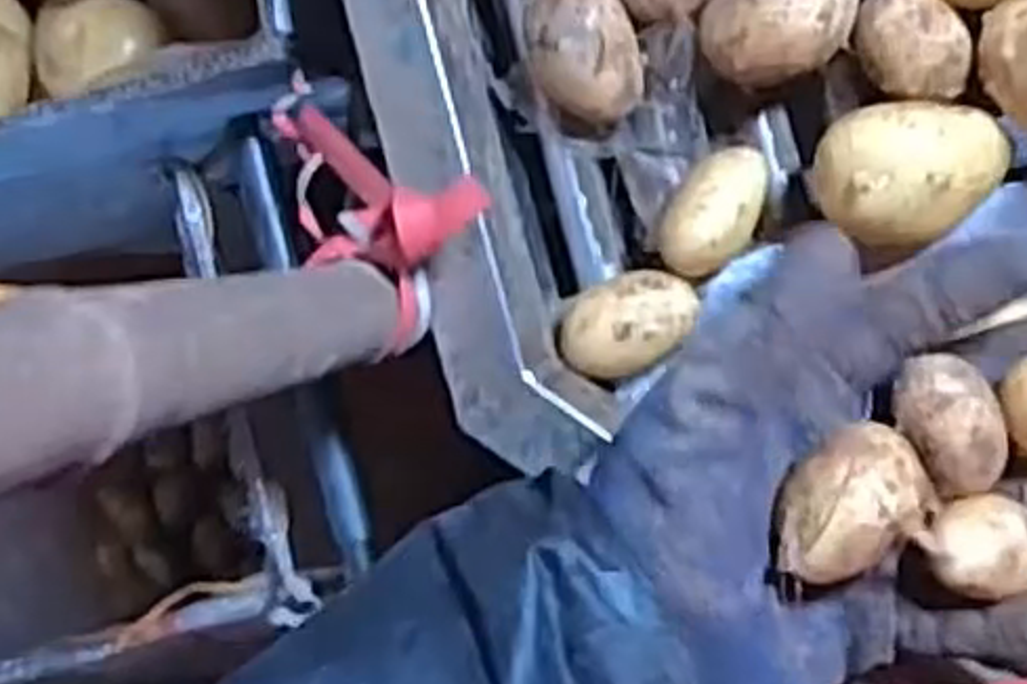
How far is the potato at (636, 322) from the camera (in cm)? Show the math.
Edges: (563, 363), (693, 287)
Real span ≈ 4.8 cm
Apparent span = √((693 − 563)² + (363 − 287)²) = 151 px
Focal length ≈ 1380 px
Distance = focal length × real span / apparent span = 1380 × 4.8 / 151 = 43.9 cm
